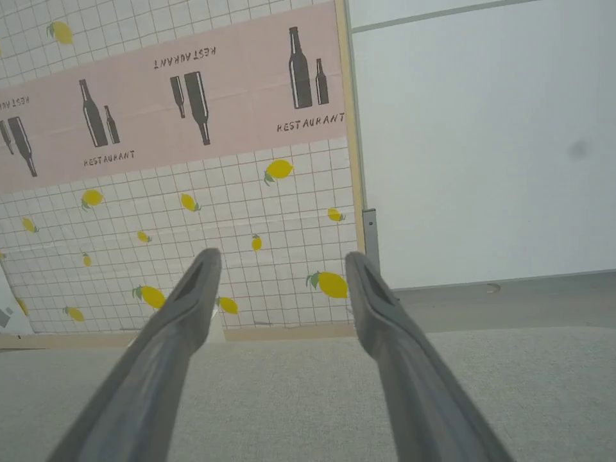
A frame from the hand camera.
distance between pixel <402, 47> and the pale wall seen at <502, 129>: 38 cm.
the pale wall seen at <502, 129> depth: 99 cm.
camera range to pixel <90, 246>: 97 cm.
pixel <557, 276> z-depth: 113 cm.
